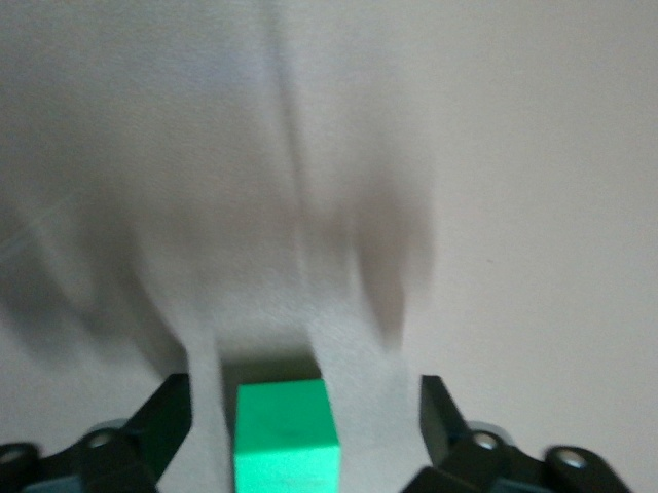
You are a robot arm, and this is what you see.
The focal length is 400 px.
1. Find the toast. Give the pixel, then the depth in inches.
no toast visible
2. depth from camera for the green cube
about 5.3 inches
